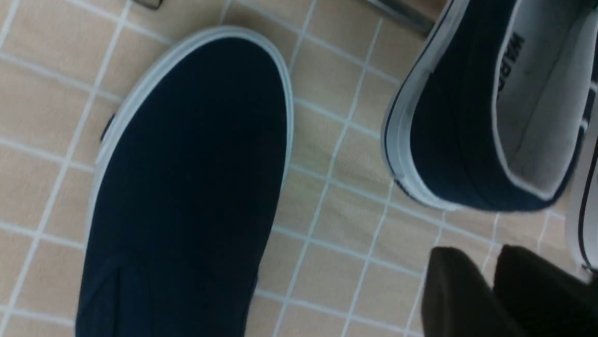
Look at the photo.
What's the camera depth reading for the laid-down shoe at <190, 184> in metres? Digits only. 0.246
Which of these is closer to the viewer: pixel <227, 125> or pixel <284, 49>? pixel <227, 125>
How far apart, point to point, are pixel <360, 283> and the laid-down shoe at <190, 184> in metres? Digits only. 0.139
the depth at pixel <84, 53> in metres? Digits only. 0.254
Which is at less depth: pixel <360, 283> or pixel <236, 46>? pixel <236, 46>
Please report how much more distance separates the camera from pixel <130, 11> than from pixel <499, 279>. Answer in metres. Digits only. 0.151
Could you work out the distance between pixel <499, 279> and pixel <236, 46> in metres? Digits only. 0.187
